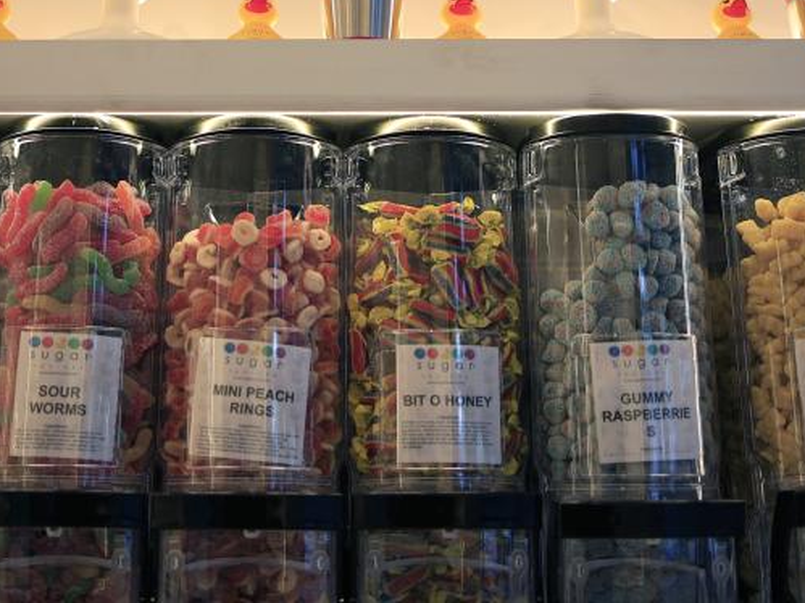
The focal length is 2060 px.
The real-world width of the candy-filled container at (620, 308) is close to 0.5 feet.
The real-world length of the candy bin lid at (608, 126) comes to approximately 0.5 feet.
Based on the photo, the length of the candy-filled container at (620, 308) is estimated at 1.2 feet.
